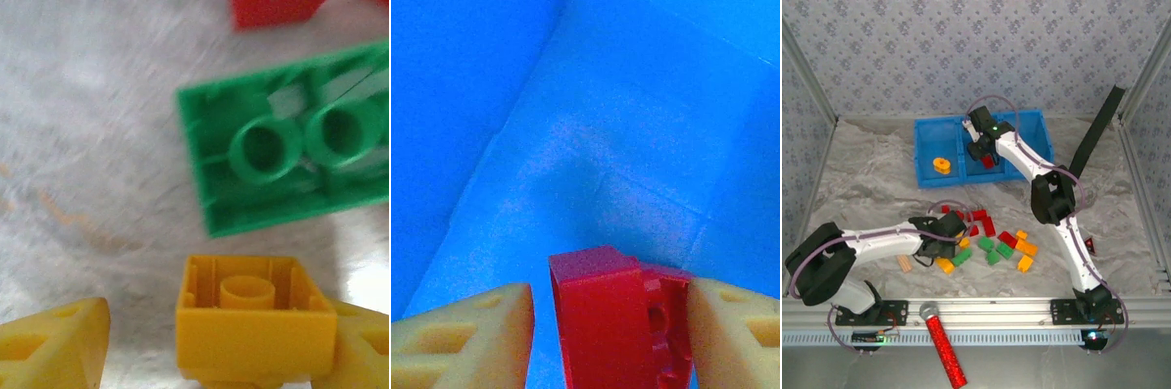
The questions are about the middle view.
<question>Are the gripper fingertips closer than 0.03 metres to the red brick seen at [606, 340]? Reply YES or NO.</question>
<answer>YES</answer>
